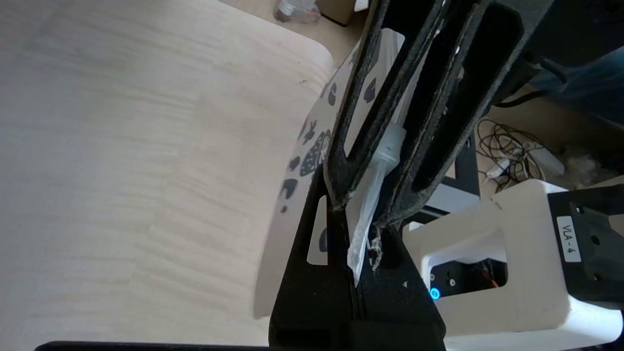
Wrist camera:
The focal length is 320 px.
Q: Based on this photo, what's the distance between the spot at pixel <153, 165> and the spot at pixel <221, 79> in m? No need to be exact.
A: 0.11
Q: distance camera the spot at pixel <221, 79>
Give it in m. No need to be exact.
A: 0.30
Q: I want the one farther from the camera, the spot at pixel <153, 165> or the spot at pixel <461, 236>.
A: spot at pixel <461, 236>
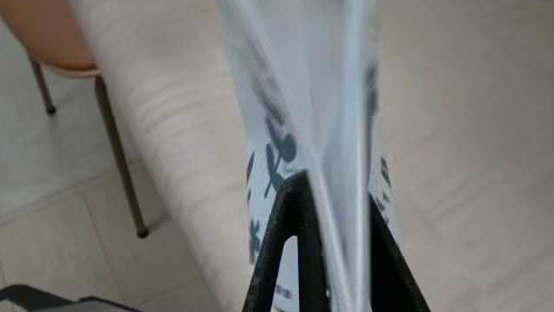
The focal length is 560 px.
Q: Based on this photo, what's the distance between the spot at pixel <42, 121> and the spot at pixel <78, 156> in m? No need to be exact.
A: 0.15
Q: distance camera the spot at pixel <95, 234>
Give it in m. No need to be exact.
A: 1.20
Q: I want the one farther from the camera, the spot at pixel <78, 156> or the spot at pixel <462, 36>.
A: spot at pixel <78, 156>
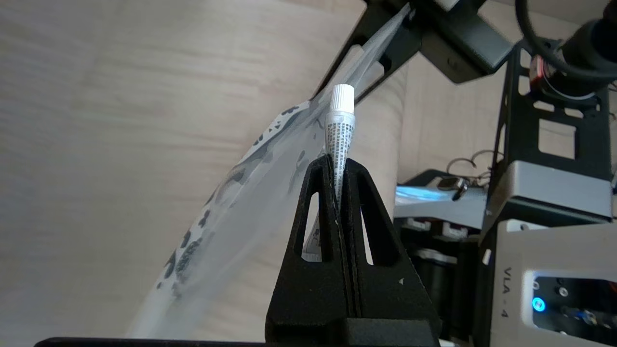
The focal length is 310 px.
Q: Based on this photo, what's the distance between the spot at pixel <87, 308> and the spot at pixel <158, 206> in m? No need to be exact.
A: 0.08
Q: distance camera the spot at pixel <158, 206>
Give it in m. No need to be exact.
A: 0.23
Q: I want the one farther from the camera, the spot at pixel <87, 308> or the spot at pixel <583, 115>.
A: spot at pixel <583, 115>
